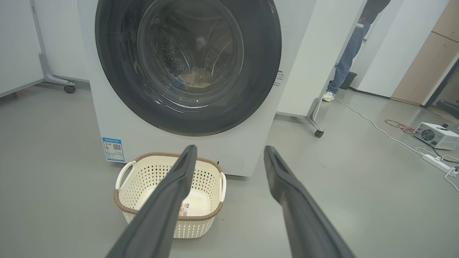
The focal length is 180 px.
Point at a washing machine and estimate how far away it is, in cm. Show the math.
Location: (158, 81)
Endpoints: (91, 88), (283, 88)
Size in pixels = 283 - 91 = 192 px
Physical size ~ 59.1 cm
Distance from the camera = focal length * physical size / size in pixels = 180 * 59.1 / 192 = 55.4 cm
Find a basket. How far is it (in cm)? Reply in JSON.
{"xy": [203, 202], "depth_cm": 62.8}
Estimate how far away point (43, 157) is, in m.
0.664
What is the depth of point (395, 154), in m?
1.291
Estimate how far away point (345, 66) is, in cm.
222.9
